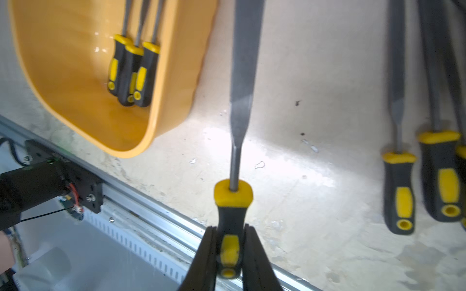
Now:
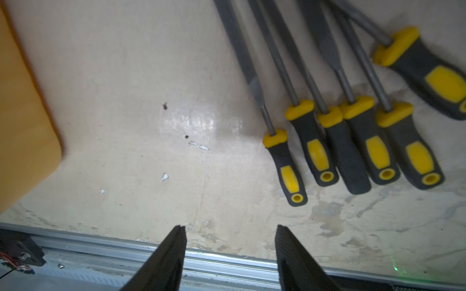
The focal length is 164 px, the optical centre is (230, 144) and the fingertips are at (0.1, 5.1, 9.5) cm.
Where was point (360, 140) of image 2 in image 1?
out of view
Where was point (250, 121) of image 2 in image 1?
[374, 135]
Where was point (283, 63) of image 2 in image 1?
[438, 92]
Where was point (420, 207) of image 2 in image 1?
out of view
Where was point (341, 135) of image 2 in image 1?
out of view
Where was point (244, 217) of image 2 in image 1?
[319, 231]
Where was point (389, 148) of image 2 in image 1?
out of view
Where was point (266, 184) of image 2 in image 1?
[362, 203]
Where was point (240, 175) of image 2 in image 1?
[338, 186]
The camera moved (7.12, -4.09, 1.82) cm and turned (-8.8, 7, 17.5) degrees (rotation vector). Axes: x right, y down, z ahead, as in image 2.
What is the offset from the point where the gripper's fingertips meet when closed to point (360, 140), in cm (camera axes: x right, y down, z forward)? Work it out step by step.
Match in image 1: out of view, so can't triangulate
Estimated depth ≈ 9.9 cm
Right of the camera = (x − centre x) × depth ÷ focal length = (360 − 230) × 9.9 ÷ 164 = 7.8 cm
Down from the camera = (y − centre y) × depth ÷ focal length = (140 − 144) × 9.9 ÷ 164 = -0.2 cm
From the fingertips = (right, down, depth) − fingertips = (7.8, -0.2, 9.9) − (0.1, 5.1, 9.5) = (7.7, -5.3, 0.4) cm
Between the fingers? no
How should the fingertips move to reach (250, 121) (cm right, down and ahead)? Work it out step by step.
Match in image 1: (374, 135)
Lens distortion: small
Corrected for the turn = (374, 135) rotated by (8.8, -7, -17.5) degrees = (334, 74)
Shift in x = 334 − 250 = 84 px
Pixels from centre = 334 − 230 = 104 px
Depth = (focal length × move right − pixels from centre × move ahead) ÷ shift = (164 × 7.12 − 104 × 1.82) ÷ 84 = (1167.68 − 189.28) ÷ 84 = 978.4 ÷ 84 = 11.6 cm
Right of the camera = (x − centre x) × depth ÷ focal length = (250 − 230) × 11.6 ÷ 164 = 1.4 cm
Down from the camera = (y − centre y) × depth ÷ focal length = (121 − 144) × 11.6 ÷ 164 = -1.6 cm
From the fingertips = (right, down, depth) − fingertips = (1.4, -1.6, 11.6) − (0.1, 5.1, 9.5) = (1.3, -6.7, 2.1) cm
Between the fingers? no
